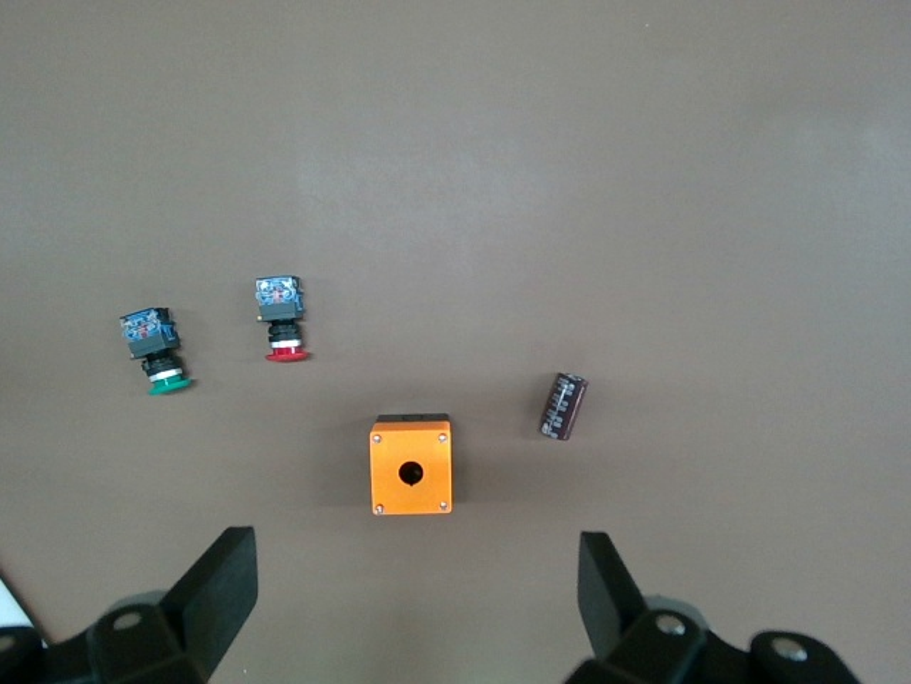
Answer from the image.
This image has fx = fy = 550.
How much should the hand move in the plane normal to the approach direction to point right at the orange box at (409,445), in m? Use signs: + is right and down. [-0.031, 0.068]
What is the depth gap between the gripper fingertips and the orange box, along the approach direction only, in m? 0.321
